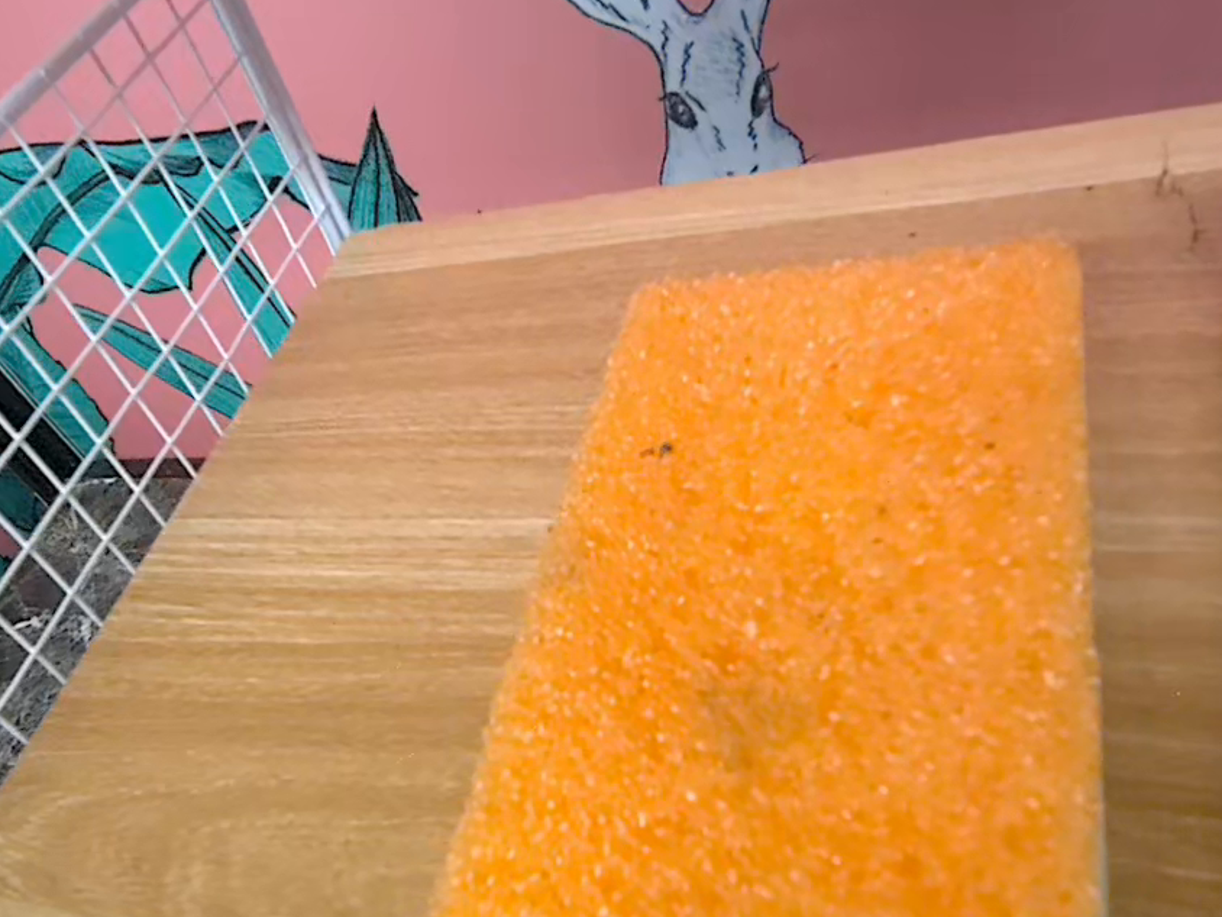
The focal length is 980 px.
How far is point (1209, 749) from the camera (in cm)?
11.3
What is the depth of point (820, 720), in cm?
10.6
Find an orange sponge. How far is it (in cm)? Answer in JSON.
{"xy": [768, 898], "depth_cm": 9.7}
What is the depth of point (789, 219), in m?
0.200
